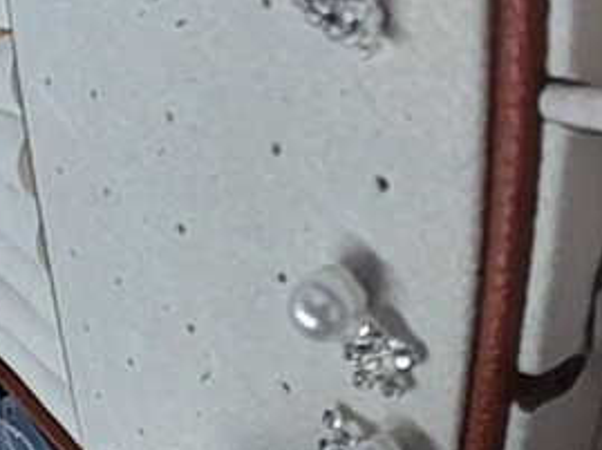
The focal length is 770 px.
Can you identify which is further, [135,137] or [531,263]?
[135,137]

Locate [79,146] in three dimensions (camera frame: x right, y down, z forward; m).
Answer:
(-0.032, -0.011, 0.106)

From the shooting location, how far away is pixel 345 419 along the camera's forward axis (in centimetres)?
7.7

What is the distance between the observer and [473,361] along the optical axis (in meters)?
0.064

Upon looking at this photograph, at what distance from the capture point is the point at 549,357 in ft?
0.200

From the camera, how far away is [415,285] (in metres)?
0.065

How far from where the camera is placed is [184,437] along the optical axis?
109 mm

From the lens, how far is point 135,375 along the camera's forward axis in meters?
0.116

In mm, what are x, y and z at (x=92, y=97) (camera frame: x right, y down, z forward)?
(-28, -17, 99)

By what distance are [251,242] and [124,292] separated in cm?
3.5

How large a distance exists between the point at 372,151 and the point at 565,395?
0.092 feet

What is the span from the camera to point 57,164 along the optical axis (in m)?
0.114

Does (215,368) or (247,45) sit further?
(215,368)

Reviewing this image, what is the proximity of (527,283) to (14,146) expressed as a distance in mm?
97

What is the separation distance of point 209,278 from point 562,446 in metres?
0.045

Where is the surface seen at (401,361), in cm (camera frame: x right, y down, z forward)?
(0.9, 1.2, 6.8)

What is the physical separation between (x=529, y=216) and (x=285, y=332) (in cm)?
3.4

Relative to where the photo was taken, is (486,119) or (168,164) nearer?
(486,119)

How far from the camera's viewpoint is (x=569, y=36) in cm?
4.9

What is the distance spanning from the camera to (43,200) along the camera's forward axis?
12.2cm
